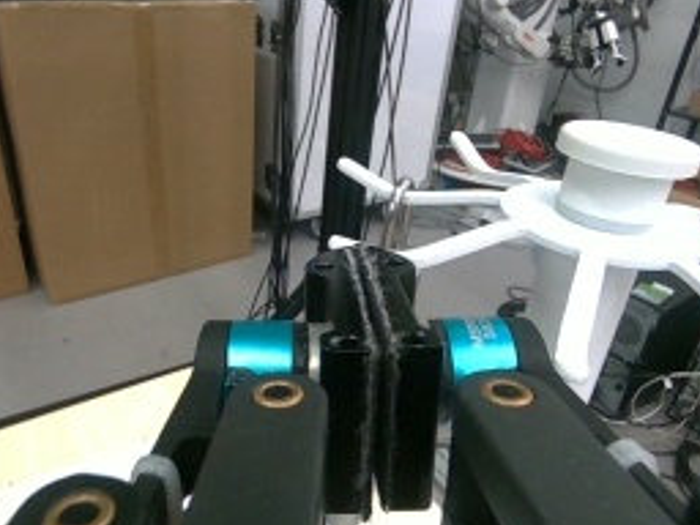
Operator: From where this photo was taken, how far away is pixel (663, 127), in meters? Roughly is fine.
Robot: 3.0 m
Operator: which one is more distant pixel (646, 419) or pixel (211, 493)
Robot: pixel (646, 419)
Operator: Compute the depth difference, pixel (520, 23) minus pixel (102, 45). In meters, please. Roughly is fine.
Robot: 1.0 m
